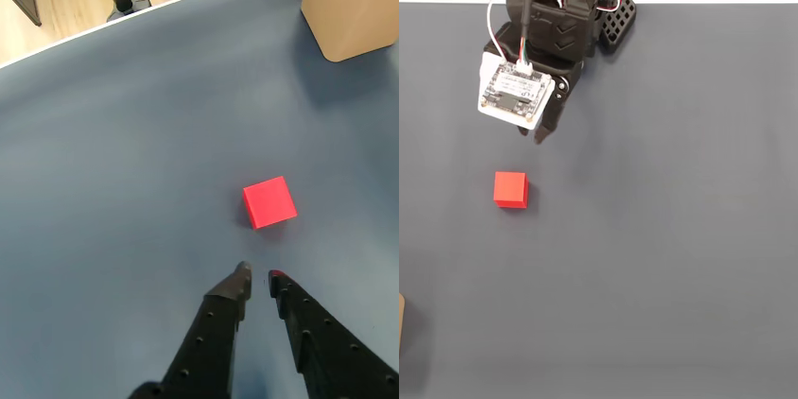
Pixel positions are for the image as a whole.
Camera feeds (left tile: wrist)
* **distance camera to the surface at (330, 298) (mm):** 230
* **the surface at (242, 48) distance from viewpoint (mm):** 285
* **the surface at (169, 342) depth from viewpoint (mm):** 240
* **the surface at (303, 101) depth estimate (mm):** 267
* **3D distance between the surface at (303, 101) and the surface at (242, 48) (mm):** 71
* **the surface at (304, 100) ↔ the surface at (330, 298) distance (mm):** 158
